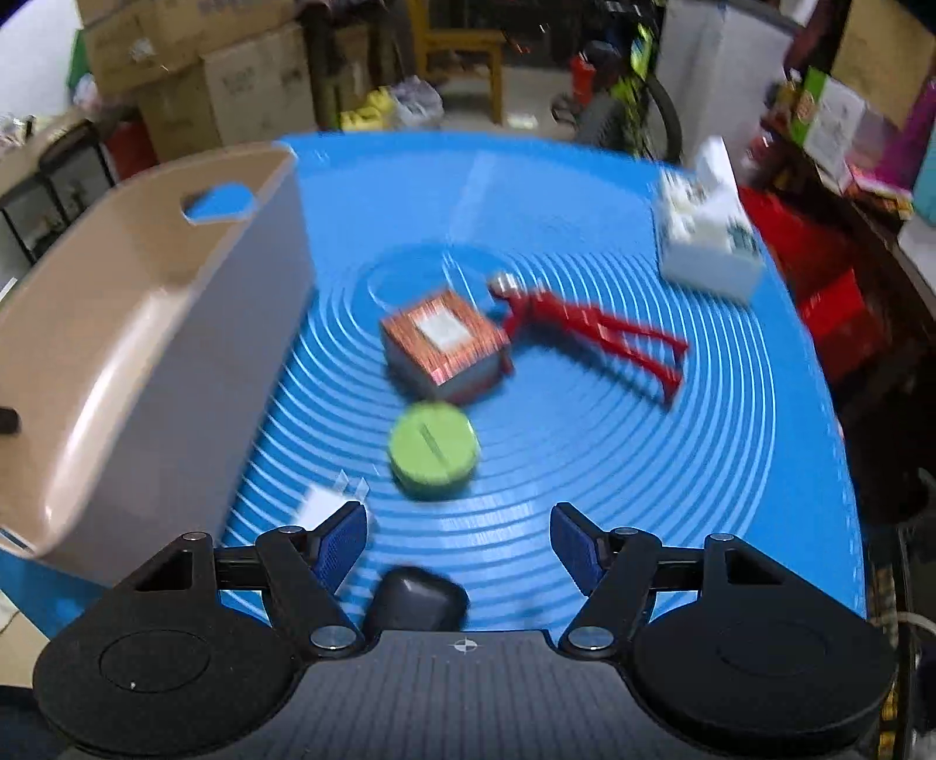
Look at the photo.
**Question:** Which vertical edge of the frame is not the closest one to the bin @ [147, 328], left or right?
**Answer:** right

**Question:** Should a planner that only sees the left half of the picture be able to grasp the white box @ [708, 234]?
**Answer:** no

